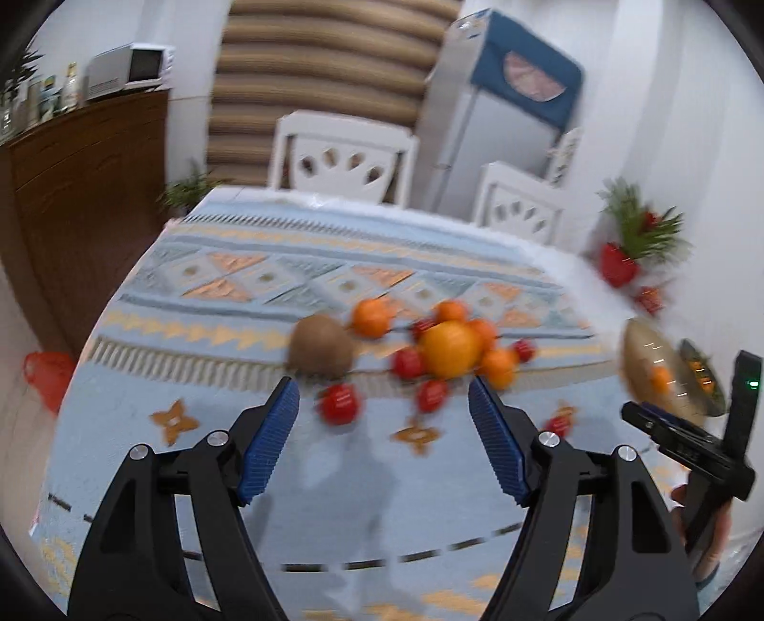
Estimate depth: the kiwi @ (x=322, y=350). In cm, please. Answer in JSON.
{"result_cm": 23.0}

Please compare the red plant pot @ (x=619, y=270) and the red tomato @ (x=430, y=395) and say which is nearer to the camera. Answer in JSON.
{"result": "red tomato"}

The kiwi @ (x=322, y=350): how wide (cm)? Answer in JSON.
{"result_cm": 5.5}

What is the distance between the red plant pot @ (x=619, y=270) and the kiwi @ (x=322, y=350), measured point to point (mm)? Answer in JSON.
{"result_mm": 920}

